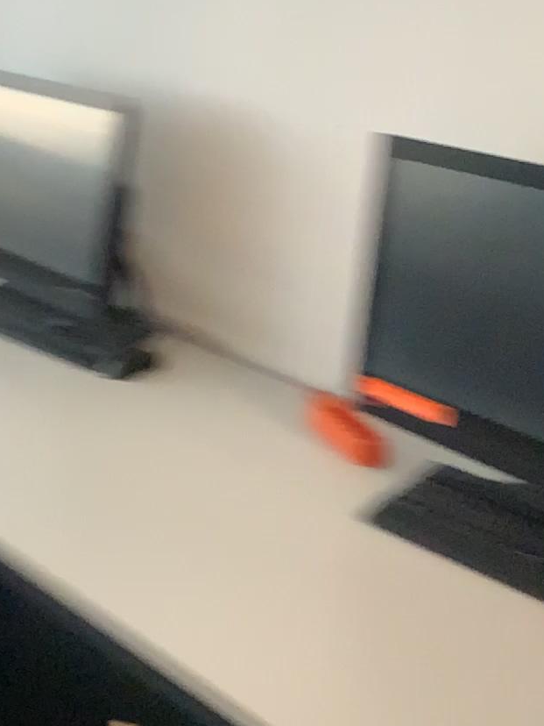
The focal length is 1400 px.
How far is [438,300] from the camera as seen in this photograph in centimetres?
203

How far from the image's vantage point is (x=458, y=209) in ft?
6.33

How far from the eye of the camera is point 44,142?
263cm

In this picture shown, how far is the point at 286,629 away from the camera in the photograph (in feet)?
5.41

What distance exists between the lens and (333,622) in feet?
5.46

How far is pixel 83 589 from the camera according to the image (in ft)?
5.84

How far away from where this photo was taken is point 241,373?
2.47 m

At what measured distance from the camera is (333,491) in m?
2.01

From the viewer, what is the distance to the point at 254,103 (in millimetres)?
2458
